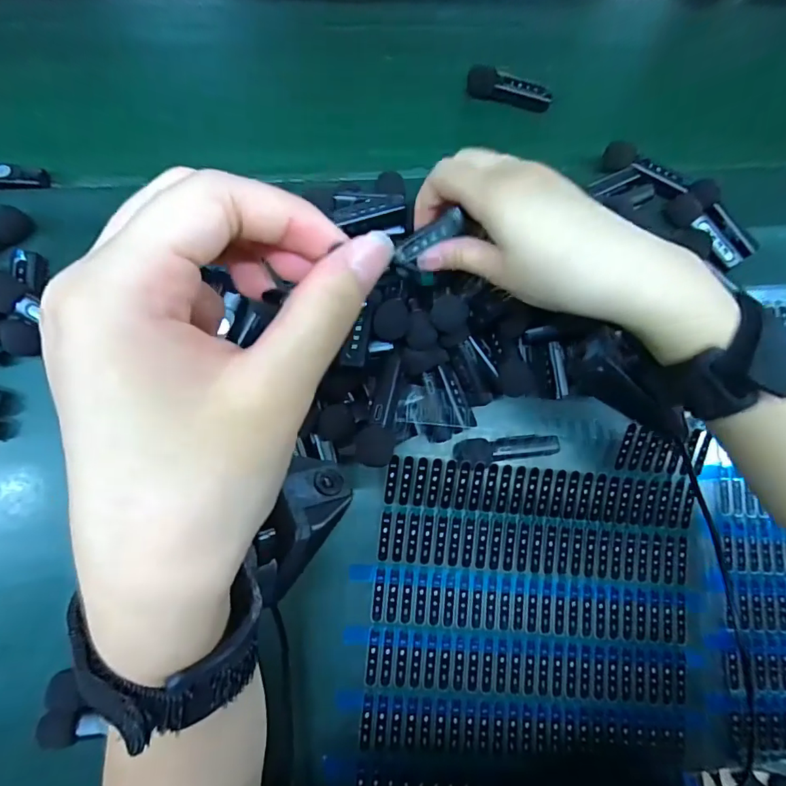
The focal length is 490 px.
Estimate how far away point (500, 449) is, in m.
0.299
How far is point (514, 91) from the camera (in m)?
0.358
